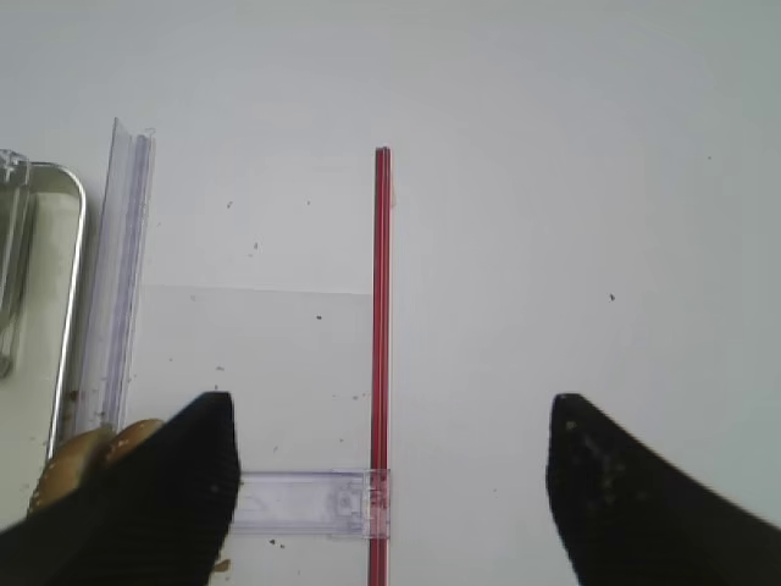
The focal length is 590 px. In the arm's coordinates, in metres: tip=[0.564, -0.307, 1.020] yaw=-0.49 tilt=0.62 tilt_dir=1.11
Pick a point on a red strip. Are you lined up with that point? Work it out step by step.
Red strip: at (378, 546)
Where the gripper would land if it went straight down: (398, 428)
Gap right in the picture ≈ -0.012 m
Gap up in the picture ≈ -0.067 m
Picture right, in the arm's axes = (cos(yaw), sin(yaw)) = (cos(-0.49), sin(-0.49)) = (0.882, -0.471)
Picture up, in the arm's axes = (-sin(yaw), cos(yaw)) = (0.471, 0.882)
Move = gap right * picture right + gap up * picture up = -0.012 * (0.882, -0.471) + (-0.067) * (0.471, 0.882) = (-0.042, -0.053) m
Target = tip + move = (0.564, -0.307) + (-0.042, -0.053) = (0.522, -0.360) m
Length of the move = sqrt((-0.042)^2 + (-0.053)^2) = 0.068 m
Lined up (within 0.02 m)? 0.068 >= 0.02, so no
